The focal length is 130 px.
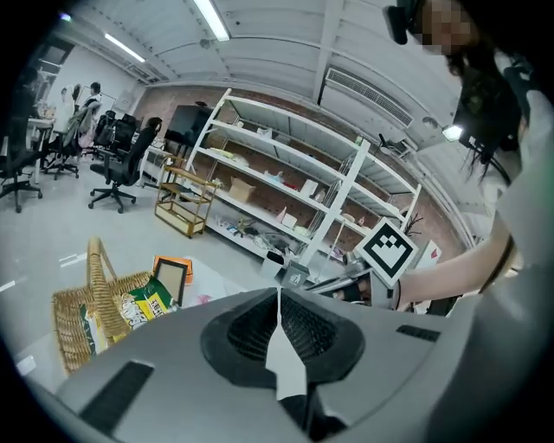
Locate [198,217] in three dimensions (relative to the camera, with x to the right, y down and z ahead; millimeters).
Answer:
(-1032, -88, 1532)

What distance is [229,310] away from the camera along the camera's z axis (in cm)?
7.2

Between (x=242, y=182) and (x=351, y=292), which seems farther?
(x=242, y=182)

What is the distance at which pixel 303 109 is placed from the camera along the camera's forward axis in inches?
70.25

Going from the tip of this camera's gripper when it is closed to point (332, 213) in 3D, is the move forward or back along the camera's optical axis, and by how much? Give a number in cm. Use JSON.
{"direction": "forward", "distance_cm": 128.5}

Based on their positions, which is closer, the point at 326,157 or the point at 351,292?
the point at 351,292

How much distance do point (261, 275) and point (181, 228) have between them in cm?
108.4

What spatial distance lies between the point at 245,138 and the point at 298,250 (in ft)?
6.06

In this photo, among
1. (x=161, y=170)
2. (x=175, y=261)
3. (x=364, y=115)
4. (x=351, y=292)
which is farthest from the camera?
(x=161, y=170)

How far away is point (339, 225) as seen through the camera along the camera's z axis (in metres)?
2.05

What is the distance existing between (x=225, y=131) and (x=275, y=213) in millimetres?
1453

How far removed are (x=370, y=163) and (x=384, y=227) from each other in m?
1.79

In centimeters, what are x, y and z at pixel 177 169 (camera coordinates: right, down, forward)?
(-125.9, -68.5, 131.0)

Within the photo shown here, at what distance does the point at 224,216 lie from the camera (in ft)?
6.38

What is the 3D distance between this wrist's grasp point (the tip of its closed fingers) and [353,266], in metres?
0.10

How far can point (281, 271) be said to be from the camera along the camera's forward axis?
163.8cm

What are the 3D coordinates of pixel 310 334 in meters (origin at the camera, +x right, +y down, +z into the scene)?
(0.021, 0.074, 0.071)

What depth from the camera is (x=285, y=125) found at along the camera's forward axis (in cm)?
157.5

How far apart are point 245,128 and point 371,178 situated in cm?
223.9

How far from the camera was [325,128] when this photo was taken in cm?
126.2

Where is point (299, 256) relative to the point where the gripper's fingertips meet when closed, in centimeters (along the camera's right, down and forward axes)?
(23.4, 33.4, 142.5)

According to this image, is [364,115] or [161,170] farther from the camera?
[161,170]

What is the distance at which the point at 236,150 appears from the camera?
198.0cm

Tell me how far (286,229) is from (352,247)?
4.514 feet

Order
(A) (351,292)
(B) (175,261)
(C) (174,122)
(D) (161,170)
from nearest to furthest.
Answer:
(A) (351,292)
(B) (175,261)
(C) (174,122)
(D) (161,170)

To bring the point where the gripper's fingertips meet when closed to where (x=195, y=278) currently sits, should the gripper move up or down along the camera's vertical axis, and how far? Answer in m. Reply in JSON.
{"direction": "down", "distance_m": 0.175}

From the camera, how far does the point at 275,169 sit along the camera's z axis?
6.522 ft
